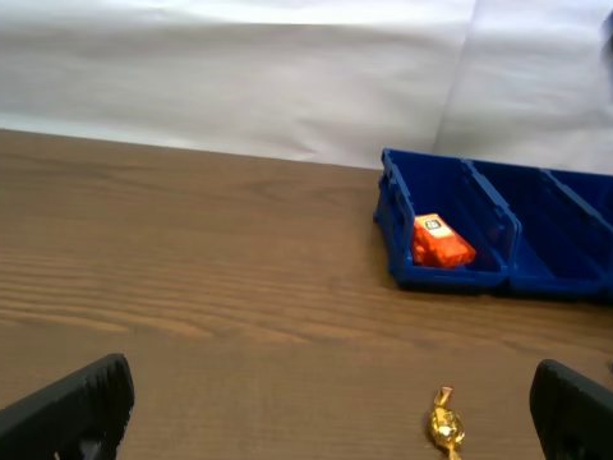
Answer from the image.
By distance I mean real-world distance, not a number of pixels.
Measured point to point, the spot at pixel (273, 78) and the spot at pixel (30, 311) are 39 centimetres apart.
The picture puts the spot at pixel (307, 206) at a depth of 51 centimetres.
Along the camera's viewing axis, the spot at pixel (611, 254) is 37 centimetres out.
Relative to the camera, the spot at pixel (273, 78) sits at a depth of 56 centimetres.
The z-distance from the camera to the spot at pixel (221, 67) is 55 centimetres.
